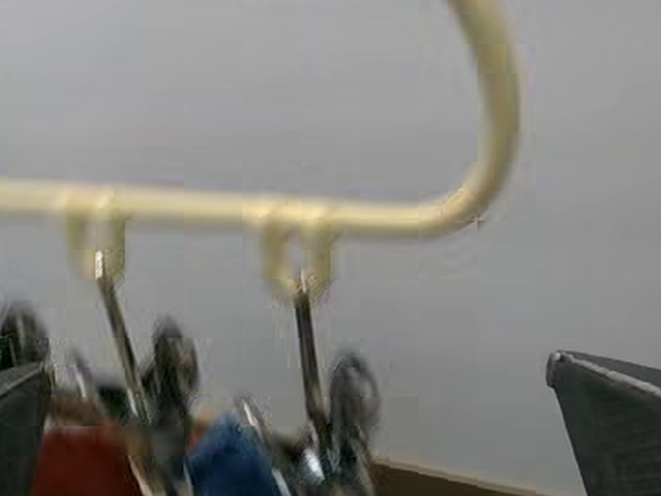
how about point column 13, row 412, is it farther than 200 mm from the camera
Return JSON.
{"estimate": false}
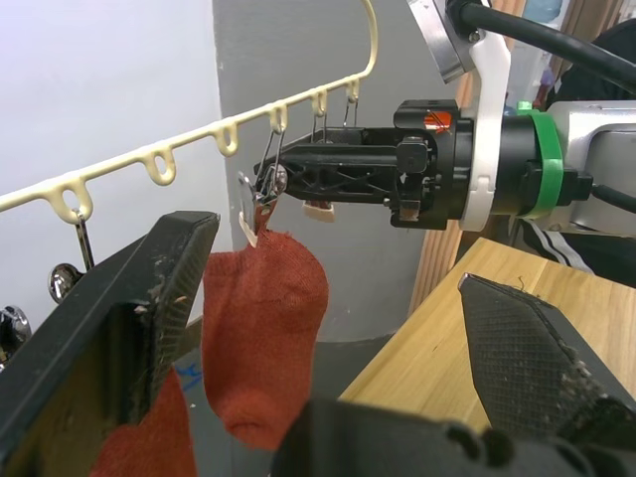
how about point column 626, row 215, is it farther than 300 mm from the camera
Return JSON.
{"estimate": false}
